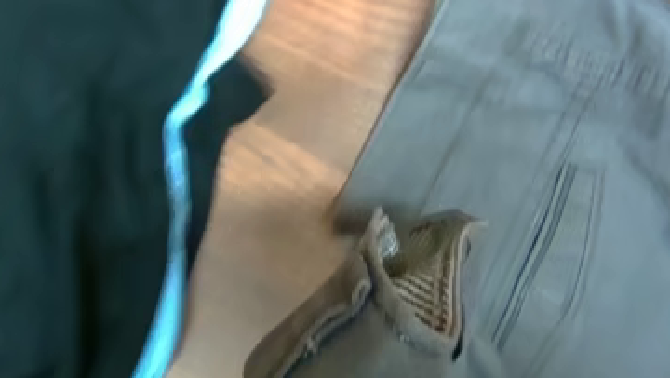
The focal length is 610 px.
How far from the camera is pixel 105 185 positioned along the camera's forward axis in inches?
11.32

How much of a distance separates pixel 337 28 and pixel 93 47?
0.401 ft

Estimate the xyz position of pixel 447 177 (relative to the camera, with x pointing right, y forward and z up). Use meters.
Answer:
(0.057, 0.314, 0.005)

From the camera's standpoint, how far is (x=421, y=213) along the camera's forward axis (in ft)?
1.032

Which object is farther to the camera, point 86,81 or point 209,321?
point 209,321

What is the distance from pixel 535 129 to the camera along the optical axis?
313 millimetres

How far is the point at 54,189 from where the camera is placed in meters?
0.283

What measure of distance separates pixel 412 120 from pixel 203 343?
162 mm

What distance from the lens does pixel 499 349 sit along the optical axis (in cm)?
31.0

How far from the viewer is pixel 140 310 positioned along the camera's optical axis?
29.5 centimetres

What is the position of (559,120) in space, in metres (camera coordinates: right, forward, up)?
(0.112, 0.313, 0.034)

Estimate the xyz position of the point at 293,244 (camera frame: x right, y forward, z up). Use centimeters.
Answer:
(-2.3, 31.9, -3.0)

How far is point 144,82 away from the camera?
0.948ft

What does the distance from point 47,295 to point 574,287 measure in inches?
10.37

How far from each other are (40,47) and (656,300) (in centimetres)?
32.8

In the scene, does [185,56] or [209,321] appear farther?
[209,321]

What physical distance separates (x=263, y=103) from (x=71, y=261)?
125mm

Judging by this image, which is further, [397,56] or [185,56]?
[397,56]

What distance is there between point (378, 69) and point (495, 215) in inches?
3.76

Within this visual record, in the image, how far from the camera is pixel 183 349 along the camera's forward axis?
0.320m

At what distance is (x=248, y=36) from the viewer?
0.318 m
